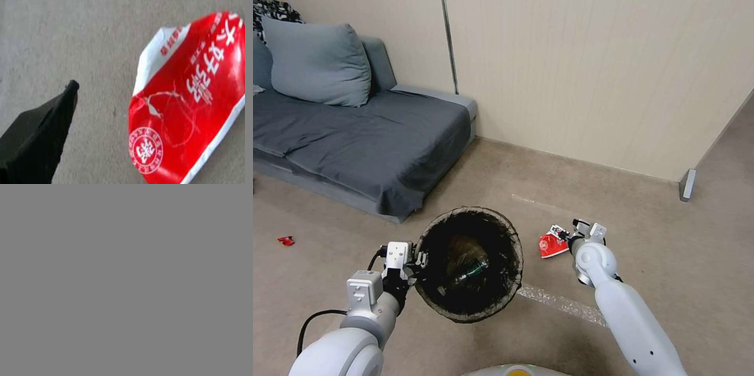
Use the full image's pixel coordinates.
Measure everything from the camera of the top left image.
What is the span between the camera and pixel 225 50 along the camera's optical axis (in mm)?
180

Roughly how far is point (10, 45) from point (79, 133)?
218mm

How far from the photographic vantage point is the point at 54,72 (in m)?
0.34

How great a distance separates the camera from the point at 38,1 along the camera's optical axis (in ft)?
1.32

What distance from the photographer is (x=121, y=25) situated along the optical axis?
0.972ft

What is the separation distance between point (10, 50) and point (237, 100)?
0.39 m

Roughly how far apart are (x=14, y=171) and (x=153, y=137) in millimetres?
132

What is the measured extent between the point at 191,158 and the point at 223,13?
4.01 inches

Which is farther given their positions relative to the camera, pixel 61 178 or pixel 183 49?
pixel 61 178

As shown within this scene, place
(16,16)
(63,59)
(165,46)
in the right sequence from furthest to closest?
(16,16) → (63,59) → (165,46)

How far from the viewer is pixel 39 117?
0.324ft

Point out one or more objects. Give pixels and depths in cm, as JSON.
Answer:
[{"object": "cup", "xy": [196, 106], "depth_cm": 18.7}]

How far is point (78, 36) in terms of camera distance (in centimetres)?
33.4

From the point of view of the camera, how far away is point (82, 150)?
0.949 ft

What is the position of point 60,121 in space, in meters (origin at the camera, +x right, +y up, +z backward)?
(-0.029, -0.011, -0.108)

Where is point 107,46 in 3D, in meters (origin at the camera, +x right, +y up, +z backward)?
(-0.019, 0.046, -0.301)

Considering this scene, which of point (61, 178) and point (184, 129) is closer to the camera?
point (184, 129)

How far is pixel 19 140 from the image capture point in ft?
0.29
